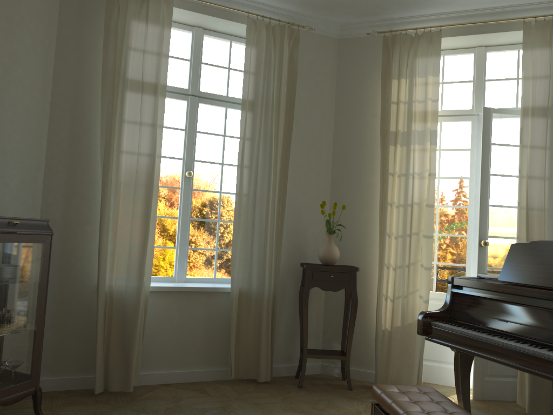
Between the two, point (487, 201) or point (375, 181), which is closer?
point (487, 201)

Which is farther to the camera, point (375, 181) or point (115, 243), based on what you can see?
point (375, 181)

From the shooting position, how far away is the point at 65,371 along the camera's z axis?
3.95m

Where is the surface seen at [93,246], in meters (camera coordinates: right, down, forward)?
(-1.55, 0.33, 4.06)

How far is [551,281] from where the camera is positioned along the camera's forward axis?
9.01 feet

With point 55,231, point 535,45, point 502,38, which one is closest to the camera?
point 55,231

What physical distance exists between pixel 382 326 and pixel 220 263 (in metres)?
1.69

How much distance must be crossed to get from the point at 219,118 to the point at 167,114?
53 cm

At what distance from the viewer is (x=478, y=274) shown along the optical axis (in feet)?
11.5

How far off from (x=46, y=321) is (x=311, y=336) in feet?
8.05

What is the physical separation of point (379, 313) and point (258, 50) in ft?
9.01

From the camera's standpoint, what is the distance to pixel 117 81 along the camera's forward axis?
158 inches

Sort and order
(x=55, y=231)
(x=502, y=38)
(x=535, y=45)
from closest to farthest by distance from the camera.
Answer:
(x=55, y=231) → (x=535, y=45) → (x=502, y=38)

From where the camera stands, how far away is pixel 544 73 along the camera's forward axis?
165 inches

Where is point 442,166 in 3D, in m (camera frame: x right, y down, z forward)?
(1.70, -0.42, 4.90)

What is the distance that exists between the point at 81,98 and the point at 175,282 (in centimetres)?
186

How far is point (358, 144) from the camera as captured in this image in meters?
4.92

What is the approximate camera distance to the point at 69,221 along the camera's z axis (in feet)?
13.1

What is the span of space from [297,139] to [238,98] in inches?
29.3

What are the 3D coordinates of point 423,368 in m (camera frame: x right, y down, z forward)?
(1.47, 1.62, 4.80)

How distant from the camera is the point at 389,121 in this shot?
4682 mm

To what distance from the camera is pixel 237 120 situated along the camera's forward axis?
495 centimetres

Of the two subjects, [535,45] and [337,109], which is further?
[337,109]
